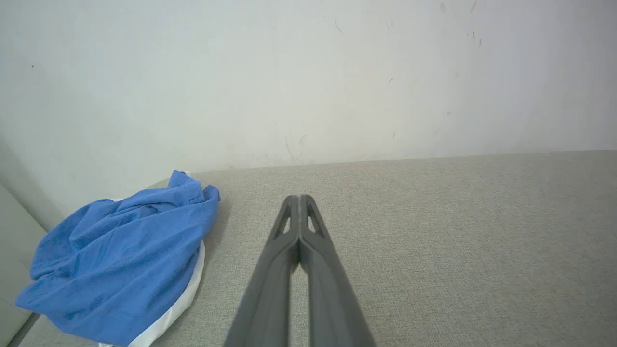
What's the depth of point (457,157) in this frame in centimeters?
Approximately 46.5 cm
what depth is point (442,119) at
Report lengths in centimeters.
Approximately 57.3 cm
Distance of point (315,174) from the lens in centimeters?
Approximately 43.4 cm
